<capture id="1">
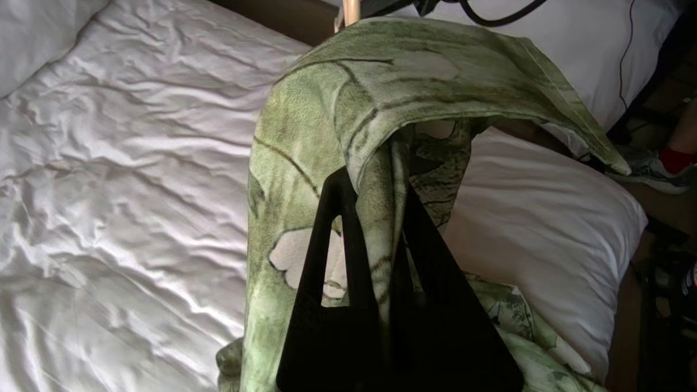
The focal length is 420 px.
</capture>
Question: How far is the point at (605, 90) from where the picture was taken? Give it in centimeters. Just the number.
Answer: 114.8

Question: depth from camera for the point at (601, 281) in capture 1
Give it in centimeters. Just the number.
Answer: 60.5

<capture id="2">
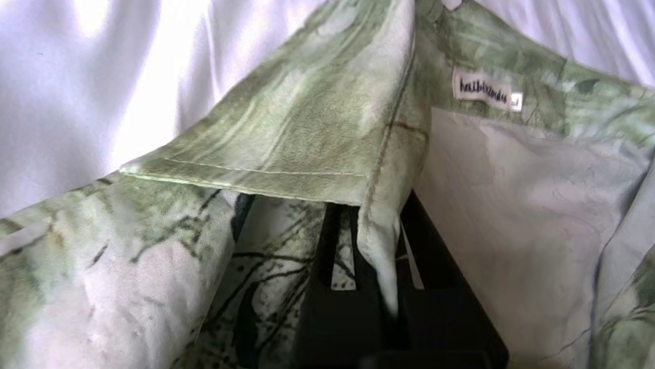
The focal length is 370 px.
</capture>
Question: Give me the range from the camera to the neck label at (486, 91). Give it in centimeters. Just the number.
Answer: 19.7

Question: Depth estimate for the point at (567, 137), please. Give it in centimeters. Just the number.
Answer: 22.0

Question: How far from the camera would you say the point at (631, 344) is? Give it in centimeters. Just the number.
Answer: 18.0

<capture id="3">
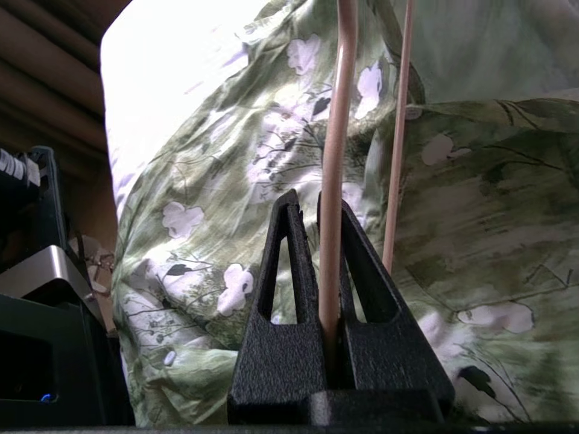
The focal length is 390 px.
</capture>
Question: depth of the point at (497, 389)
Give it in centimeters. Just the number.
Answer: 20.9

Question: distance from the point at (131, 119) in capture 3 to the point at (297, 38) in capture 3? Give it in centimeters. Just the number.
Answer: 27.7

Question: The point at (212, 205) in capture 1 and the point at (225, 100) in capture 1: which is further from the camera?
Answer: point at (225, 100) in capture 1

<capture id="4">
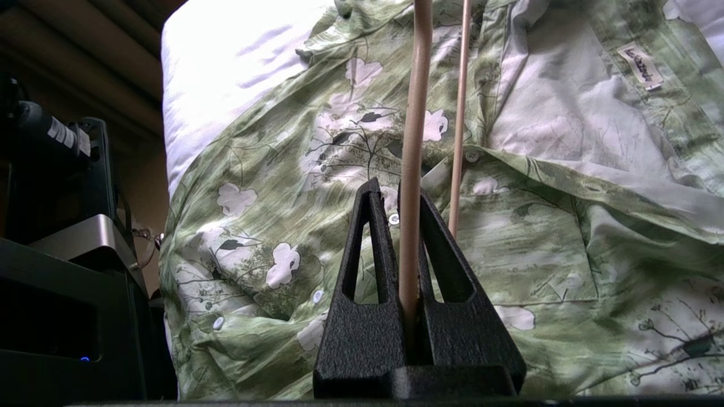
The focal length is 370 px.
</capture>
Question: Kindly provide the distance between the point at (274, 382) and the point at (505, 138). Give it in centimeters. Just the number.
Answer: 30.5

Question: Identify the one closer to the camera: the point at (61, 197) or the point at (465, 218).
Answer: point at (465, 218)

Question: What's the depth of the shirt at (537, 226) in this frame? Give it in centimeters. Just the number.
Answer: 30.8

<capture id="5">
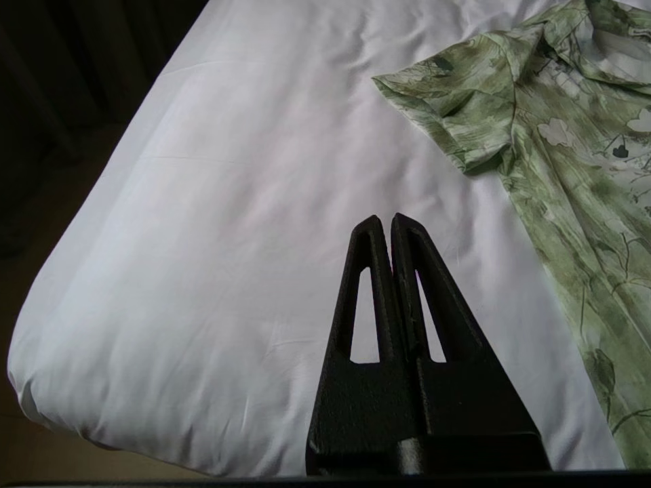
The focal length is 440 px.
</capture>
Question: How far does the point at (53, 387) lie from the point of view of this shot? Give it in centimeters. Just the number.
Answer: 28.5

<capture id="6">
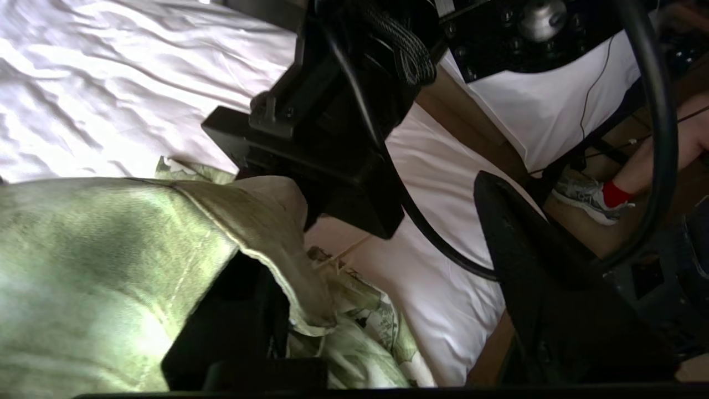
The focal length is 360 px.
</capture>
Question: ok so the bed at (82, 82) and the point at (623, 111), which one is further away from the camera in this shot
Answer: point at (623, 111)

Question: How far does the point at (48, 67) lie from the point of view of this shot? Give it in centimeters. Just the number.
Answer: 51.6

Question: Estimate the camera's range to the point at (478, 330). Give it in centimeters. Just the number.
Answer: 48.6

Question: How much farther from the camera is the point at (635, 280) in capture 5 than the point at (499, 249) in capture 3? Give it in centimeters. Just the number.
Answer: 5.8

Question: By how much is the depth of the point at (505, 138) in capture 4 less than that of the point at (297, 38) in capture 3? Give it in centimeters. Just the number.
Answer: 6.5

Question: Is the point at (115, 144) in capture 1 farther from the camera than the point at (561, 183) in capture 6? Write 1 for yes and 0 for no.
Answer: 0

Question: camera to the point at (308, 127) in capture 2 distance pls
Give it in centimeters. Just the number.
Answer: 12.4

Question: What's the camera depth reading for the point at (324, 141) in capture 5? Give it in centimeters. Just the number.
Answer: 41.7

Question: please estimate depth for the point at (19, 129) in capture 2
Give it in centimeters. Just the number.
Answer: 10.2

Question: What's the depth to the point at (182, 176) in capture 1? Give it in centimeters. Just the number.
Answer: 63.0

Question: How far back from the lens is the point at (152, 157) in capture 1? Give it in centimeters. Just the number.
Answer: 65.0

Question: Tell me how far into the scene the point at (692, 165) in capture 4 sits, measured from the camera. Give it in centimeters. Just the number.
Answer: 28.5

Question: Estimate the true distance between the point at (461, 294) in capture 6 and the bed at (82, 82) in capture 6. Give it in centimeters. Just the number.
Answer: 61.7

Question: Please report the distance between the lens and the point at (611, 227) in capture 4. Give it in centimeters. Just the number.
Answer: 25.7

